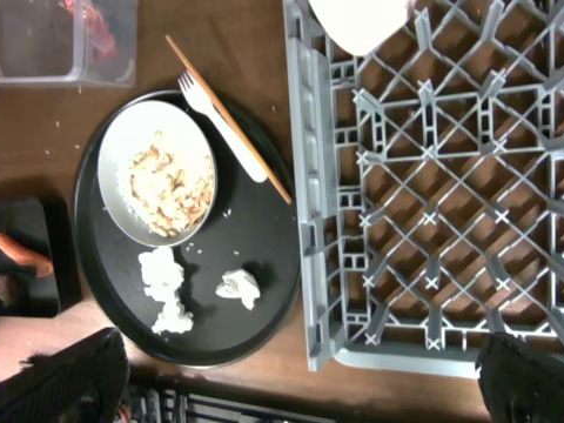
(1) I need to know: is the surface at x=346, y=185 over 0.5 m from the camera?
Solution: No
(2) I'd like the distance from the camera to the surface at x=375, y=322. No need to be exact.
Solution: Around 0.36 m
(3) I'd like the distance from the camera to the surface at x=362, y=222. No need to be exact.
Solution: Around 0.39 m
